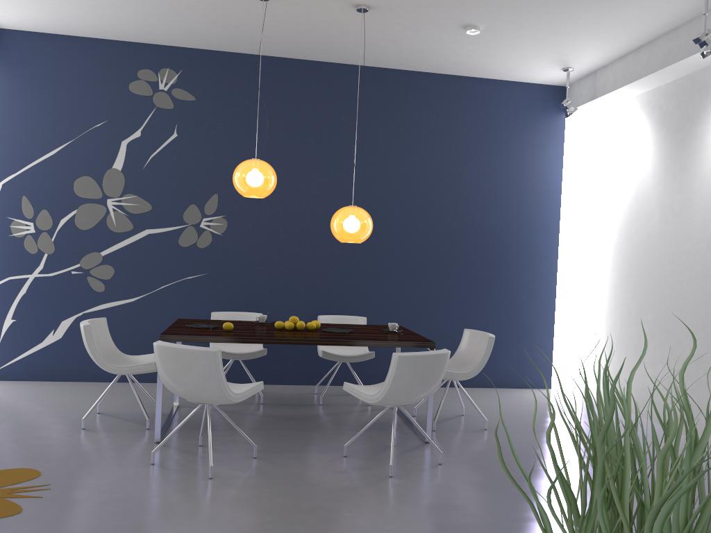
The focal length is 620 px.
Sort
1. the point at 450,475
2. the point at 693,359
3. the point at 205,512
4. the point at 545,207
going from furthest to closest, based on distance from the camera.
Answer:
the point at 545,207 → the point at 693,359 → the point at 450,475 → the point at 205,512

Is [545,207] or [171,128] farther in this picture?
[545,207]

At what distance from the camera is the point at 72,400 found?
5530 mm

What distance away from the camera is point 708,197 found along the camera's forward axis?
5.22 m

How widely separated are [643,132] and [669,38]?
3.39ft

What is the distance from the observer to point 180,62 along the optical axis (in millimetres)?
6381

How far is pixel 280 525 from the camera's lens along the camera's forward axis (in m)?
3.17

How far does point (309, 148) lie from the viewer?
6.62 meters

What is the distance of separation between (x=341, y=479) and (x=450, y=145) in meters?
4.20

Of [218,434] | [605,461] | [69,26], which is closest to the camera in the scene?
[605,461]

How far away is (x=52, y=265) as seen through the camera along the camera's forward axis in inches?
245

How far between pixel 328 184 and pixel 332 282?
3.48 ft

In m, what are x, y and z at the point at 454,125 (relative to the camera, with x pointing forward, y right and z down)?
(6.88, 1.11, -1.58)

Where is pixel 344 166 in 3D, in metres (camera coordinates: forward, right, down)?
(6.68, -0.12, -1.08)

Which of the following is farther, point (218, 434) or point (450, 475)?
point (218, 434)

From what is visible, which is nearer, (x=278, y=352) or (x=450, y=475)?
(x=450, y=475)

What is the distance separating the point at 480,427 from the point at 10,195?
16.6ft

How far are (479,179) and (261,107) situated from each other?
2.53 meters

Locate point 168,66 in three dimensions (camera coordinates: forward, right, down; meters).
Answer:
(6.36, -1.93, -2.06)

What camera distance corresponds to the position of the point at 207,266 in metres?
6.46

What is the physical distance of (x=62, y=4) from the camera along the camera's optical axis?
5414 millimetres

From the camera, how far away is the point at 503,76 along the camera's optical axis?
684cm

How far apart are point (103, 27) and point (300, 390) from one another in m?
4.07
